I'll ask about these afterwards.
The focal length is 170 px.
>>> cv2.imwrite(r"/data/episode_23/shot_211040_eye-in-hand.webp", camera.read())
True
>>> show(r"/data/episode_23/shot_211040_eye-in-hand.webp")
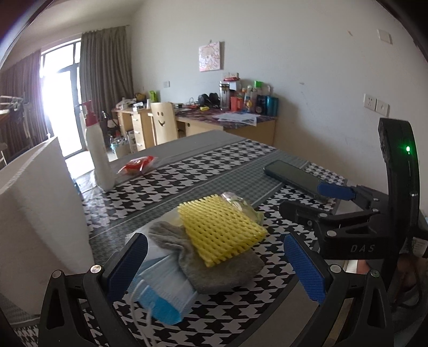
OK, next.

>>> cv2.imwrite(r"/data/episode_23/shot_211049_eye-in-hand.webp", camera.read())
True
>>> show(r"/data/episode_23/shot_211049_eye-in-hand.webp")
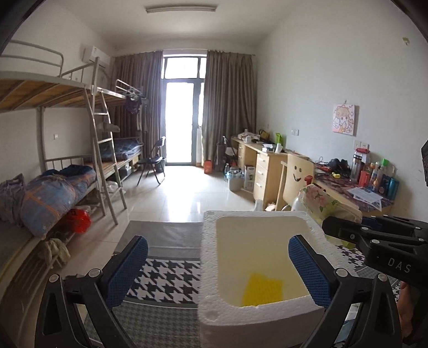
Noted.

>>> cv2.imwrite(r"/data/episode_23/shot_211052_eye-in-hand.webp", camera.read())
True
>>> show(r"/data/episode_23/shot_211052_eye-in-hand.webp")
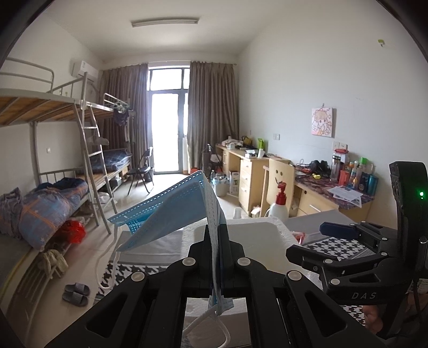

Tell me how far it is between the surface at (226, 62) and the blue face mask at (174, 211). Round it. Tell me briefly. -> Close to 4.32 m.
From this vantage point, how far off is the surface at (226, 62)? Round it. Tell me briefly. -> 3.18 m.
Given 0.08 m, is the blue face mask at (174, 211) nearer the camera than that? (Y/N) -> N
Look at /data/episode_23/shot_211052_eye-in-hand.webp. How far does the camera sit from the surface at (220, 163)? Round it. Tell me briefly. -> I'd say 3.21 m.
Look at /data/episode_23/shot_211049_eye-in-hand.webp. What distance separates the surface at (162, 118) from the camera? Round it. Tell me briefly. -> It's roughly 3.54 m from the lens.
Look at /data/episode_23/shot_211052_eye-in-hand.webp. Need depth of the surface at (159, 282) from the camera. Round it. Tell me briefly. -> Roughly 0.07 m.
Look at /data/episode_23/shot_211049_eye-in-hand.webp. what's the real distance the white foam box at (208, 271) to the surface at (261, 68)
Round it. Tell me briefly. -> Around 3.94 m.
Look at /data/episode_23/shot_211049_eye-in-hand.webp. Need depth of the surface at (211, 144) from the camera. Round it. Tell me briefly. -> 3.74 m from the camera.
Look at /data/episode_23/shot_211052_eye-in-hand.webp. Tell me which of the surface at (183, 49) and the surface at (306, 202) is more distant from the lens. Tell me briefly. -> Looks like the surface at (183, 49).
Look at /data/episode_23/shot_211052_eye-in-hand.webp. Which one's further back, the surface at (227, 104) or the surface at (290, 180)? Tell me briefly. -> That would be the surface at (227, 104).
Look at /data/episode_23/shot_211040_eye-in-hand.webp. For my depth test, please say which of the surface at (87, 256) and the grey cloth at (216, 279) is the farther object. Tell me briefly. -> The surface at (87, 256).
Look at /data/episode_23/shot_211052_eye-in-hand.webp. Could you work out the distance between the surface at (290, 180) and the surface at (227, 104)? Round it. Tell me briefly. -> That's roughly 3.05 m.
